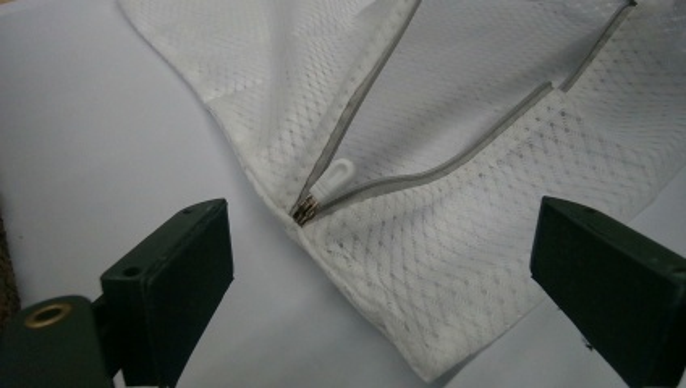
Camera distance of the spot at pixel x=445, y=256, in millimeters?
143 mm
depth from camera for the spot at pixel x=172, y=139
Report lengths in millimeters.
191 mm
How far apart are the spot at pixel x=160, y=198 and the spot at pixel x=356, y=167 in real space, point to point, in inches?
3.7 in
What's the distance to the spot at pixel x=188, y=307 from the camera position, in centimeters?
7.5 cm
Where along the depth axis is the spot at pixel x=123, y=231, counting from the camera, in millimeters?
157 mm
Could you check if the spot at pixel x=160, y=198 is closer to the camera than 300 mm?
yep
